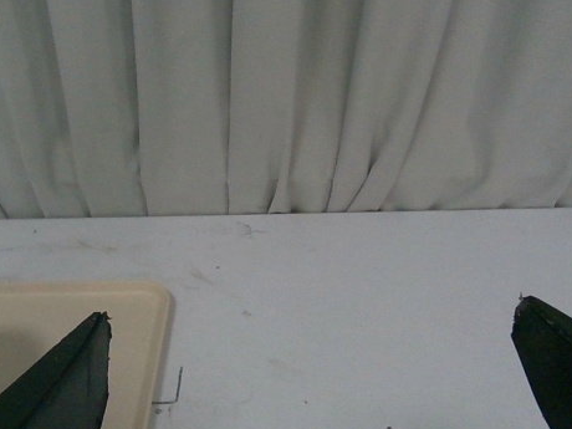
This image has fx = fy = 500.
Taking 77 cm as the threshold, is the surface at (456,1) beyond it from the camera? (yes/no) No
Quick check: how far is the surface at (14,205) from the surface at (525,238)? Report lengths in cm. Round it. 62 cm
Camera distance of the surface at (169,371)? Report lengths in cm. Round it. 41 cm
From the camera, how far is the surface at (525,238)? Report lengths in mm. 595 mm
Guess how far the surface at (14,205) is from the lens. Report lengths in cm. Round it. 59 cm
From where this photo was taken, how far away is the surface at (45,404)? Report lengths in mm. 72 mm
